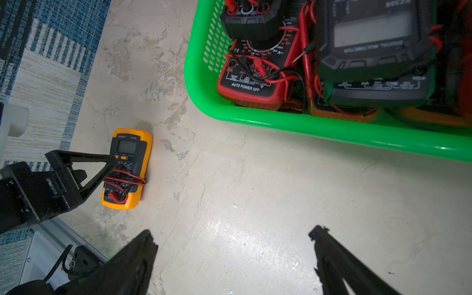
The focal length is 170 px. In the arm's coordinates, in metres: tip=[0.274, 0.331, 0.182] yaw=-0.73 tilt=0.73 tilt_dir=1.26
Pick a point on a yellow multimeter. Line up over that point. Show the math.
Yellow multimeter: at (131, 142)
Going straight down, the gripper lands at: (271, 203)
Offset right in the image ≈ -0.259 m
Offset up in the image ≈ 0.097 m
Image right, in the arm's axes = (cos(yaw), sin(yaw)) = (cos(-0.73), sin(-0.73)) = (0.745, -0.667)
Image up, in the arm's axes = (-sin(yaw), cos(yaw)) = (0.667, 0.745)
Move = offset right × image right + offset up × image up = -0.259 × (0.745, -0.667) + 0.097 × (0.667, 0.745) = (-0.128, 0.245) m
New position = tip + move = (0.274, 0.331) + (-0.128, 0.245) = (0.146, 0.576) m
Distance to move = √((-0.128)² + 0.245²) = 0.276 m
Lined up to begin with (within 0.02 m)? 0.276 ≥ 0.02, so no
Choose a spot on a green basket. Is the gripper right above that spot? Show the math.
Green basket: at (205, 65)
Going straight down, the gripper lands at: (271, 203)
Offset right in the image ≈ -0.070 m
Offset up in the image ≈ 0.174 m
Image right, in the arm's axes = (cos(yaw), sin(yaw)) = (cos(-0.73), sin(-0.73)) = (0.745, -0.667)
Image up, in the arm's axes = (-sin(yaw), cos(yaw)) = (0.667, 0.745)
Move = offset right × image right + offset up × image up = -0.070 × (0.745, -0.667) + 0.174 × (0.667, 0.745) = (0.064, 0.176) m
New position = tip + move = (0.274, 0.331) + (0.064, 0.176) = (0.338, 0.507) m
Distance to move = √(0.064² + 0.176²) = 0.187 m
Lined up (within 0.02 m)? 0.187 ≥ 0.02, so no
